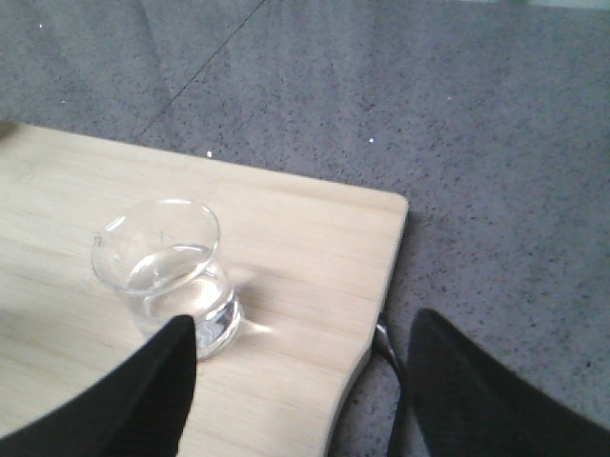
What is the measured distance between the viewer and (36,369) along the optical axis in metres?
0.210

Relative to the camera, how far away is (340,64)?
16.86 inches

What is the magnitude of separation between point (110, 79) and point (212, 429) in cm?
35.1

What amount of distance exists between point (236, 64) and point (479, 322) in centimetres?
32.2

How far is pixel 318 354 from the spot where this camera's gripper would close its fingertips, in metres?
0.096

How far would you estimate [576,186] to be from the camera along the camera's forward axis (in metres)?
0.299

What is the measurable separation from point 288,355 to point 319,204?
97mm

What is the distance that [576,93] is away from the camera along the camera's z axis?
37.4 centimetres

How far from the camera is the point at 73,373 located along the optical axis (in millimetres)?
208

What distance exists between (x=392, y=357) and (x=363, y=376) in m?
0.016

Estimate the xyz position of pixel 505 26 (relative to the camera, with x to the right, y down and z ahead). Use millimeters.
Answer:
(195, -190, 466)

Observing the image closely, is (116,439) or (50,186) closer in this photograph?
(116,439)

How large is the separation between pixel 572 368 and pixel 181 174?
24.1 centimetres

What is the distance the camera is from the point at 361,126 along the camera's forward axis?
358mm

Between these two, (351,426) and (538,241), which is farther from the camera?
(538,241)

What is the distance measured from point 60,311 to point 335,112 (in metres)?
0.240

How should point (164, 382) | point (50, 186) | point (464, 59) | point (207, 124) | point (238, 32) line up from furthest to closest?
point (238, 32)
point (464, 59)
point (207, 124)
point (50, 186)
point (164, 382)

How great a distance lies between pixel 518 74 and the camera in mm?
399

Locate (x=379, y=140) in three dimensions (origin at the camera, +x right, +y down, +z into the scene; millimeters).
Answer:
(53, -57, 344)

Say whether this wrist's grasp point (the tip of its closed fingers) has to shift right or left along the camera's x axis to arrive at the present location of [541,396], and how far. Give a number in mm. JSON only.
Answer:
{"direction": "right", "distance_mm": 37}

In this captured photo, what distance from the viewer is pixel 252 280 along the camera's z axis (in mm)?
240

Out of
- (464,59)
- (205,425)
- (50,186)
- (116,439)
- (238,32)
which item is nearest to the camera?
(116,439)

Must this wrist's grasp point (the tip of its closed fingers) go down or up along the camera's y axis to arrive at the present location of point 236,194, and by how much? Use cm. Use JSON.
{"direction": "up", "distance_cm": 4.6}

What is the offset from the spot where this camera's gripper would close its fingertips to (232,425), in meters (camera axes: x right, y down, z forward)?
(-0.031, 0.052, 0.072)

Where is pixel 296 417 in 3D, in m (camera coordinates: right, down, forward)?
(-0.005, 0.081, 0.190)

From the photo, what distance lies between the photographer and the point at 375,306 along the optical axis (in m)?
0.223

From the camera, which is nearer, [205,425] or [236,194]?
[205,425]
